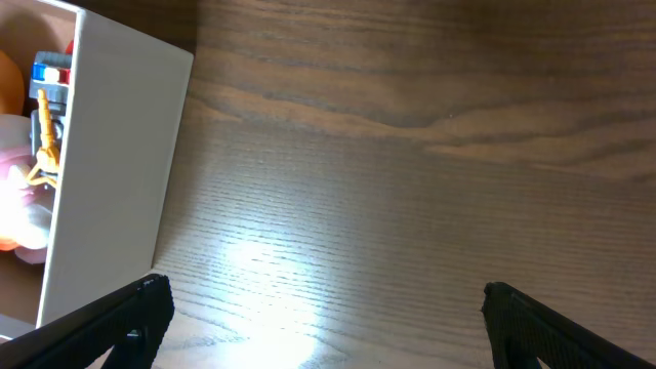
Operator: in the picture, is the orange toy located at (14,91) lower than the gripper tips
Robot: no
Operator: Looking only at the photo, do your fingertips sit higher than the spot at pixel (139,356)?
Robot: yes
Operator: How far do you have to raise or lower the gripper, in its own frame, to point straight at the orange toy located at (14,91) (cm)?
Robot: 3.1 up
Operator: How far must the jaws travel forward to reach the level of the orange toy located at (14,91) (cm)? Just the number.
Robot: 17.9
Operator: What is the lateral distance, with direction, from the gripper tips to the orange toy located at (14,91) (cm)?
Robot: 23.3 to the left
